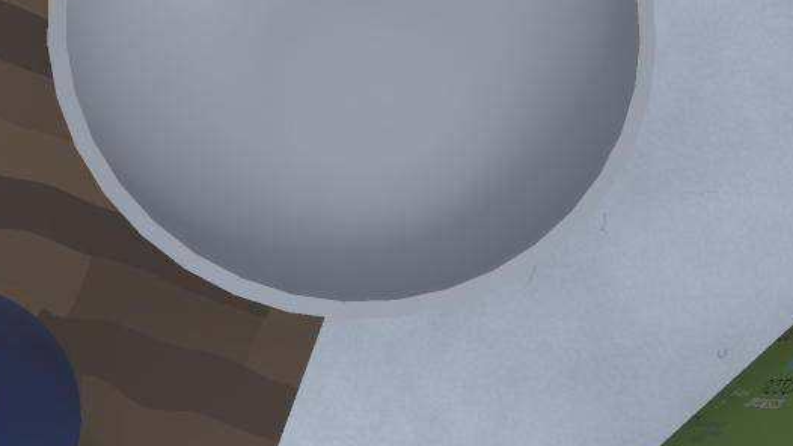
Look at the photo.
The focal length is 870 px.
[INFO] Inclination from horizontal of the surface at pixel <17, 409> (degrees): 88 degrees
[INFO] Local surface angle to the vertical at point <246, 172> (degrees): 65 degrees
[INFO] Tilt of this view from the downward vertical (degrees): 10 degrees
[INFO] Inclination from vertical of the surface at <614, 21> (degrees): 25 degrees
